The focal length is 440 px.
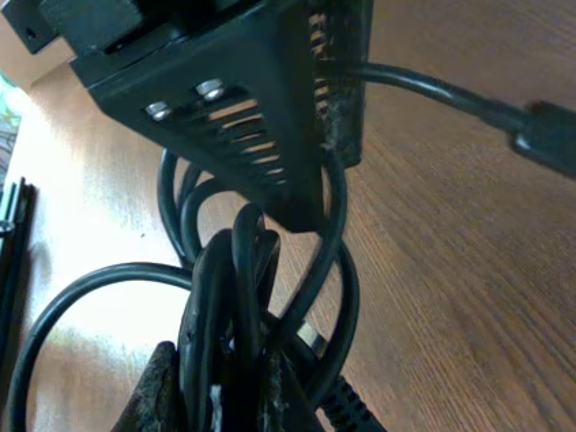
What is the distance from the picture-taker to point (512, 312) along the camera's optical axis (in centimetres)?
23.1

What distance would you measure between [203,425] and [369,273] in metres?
0.20

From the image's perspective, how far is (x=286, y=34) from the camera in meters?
0.10

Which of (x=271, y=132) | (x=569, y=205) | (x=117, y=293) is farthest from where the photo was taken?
(x=117, y=293)

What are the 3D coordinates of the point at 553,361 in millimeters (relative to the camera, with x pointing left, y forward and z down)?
(-117, 213, 65)

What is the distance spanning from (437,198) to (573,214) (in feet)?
0.23

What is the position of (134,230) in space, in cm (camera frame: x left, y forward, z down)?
(13.9, 38.5, 1.4)

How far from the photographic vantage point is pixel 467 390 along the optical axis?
21.7 centimetres

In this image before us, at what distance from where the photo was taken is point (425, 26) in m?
0.40

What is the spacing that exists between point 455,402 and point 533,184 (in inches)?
5.22

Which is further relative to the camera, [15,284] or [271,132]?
[15,284]

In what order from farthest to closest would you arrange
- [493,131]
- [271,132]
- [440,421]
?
[493,131], [440,421], [271,132]

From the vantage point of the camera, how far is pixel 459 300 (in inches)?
9.62

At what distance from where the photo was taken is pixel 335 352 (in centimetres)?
12.1

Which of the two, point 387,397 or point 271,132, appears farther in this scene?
point 387,397

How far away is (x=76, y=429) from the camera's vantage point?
27.9 cm

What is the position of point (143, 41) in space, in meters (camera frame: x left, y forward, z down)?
(0.034, 0.099, -0.041)

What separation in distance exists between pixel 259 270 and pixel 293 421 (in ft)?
0.18

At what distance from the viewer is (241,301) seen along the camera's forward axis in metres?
0.10

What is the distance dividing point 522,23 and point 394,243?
0.21m

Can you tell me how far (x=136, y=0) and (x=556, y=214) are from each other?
0.24 m

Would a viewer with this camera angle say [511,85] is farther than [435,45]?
No

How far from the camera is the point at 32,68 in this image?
734mm
